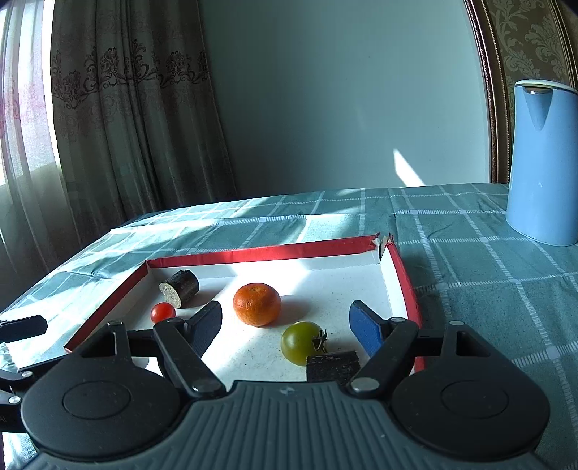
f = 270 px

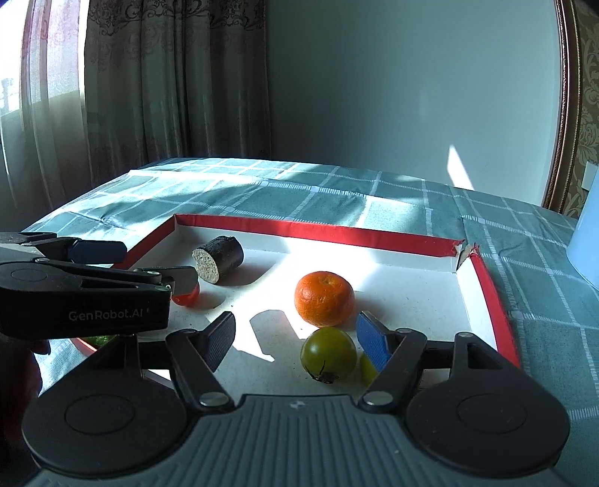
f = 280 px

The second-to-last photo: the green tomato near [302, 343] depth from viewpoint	18.1 centimetres.
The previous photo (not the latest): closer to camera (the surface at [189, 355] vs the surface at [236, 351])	The surface at [189, 355].
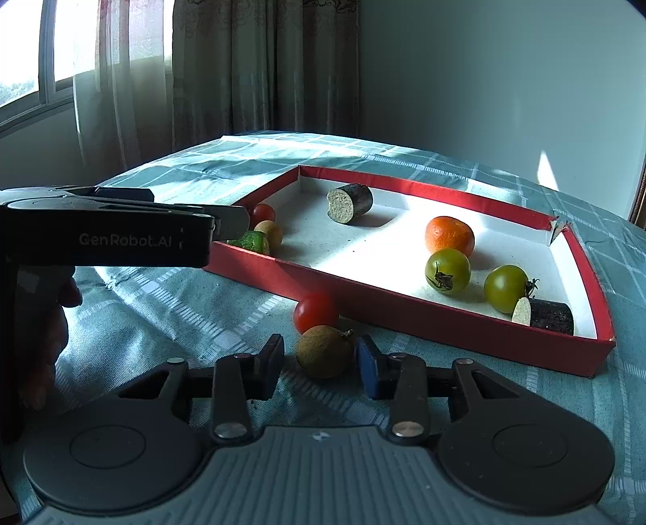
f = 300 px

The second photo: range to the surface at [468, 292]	21.5 centimetres.
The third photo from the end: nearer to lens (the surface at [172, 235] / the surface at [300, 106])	The surface at [172, 235].
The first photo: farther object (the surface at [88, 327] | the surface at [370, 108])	The surface at [370, 108].
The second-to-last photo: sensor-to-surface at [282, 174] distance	52.1 centimetres.
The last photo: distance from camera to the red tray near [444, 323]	15.8 centimetres.
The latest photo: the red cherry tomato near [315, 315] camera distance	16.8 centimetres.
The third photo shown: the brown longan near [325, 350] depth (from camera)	13.0 centimetres.
